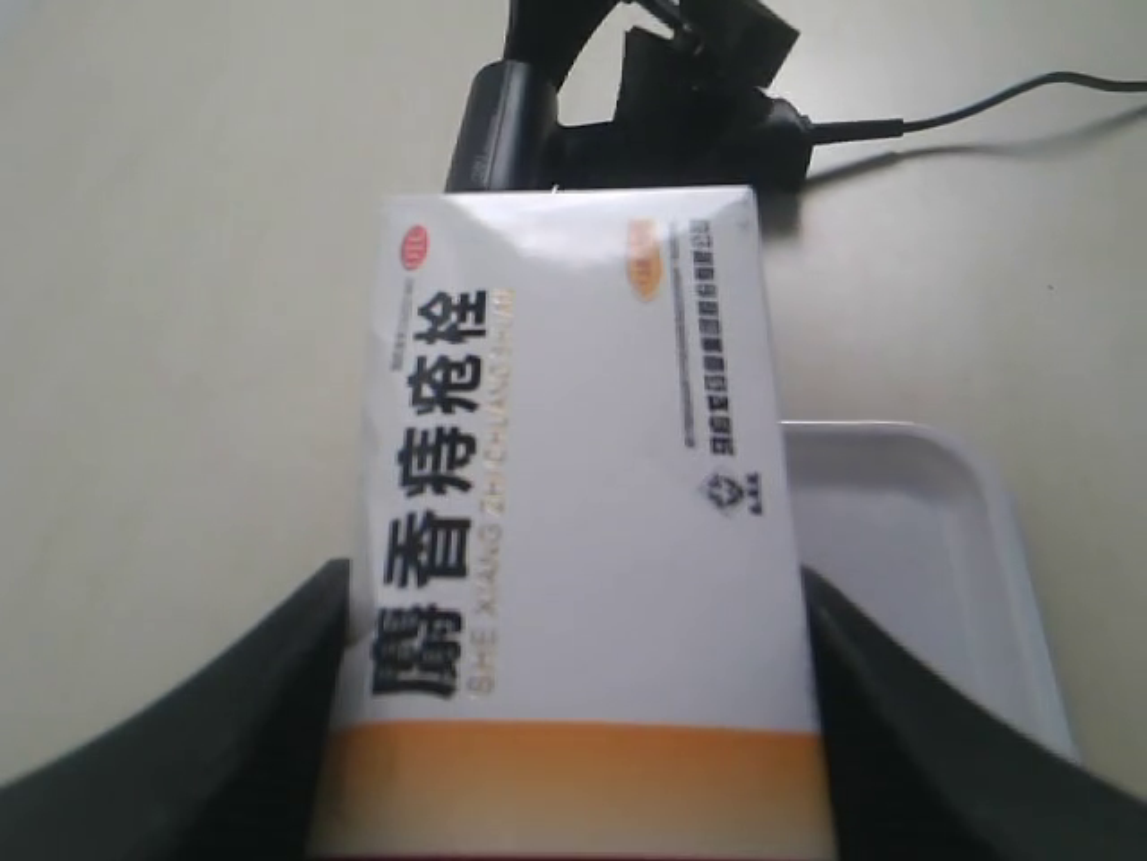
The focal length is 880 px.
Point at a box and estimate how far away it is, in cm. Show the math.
Location: (576, 521)
Edge pixels: (367, 523), (790, 524)
Size in the image = √((790 - 367)² + (524 - 523)²) = 423 px
True size ≈ 4.5 cm
Distance from the camera = focal length × true size / size in the image = 880 × 4.5 / 423 = 9.4 cm
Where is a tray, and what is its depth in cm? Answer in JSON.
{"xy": [932, 539], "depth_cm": 26.8}
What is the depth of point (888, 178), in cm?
36.8
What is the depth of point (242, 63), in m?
0.505
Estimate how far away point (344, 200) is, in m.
0.410
